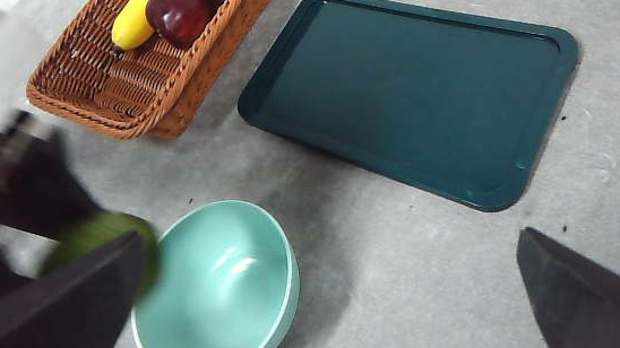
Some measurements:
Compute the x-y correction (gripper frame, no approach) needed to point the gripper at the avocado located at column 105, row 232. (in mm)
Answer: The sideways and vertical offset from the gripper's axis to the avocado located at column 105, row 232 is 115 mm to the left and 74 mm down.
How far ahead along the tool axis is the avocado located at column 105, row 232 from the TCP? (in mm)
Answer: About 119 mm.
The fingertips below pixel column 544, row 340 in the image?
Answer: No.
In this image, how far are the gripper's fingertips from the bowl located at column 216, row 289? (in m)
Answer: I'd put it at 0.294 m.
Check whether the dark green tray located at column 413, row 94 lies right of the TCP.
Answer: Yes.
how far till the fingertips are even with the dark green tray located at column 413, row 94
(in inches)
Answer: I'd say 11.9 in.
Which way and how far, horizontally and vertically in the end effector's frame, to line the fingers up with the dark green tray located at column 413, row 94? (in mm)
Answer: Move the gripper 69 mm to the right and 60 mm down.
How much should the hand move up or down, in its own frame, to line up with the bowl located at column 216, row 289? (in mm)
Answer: In gripper coordinates, the vertical correction needed to align with the bowl located at column 216, row 289 is 186 mm down.
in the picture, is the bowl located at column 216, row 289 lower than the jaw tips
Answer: Yes.
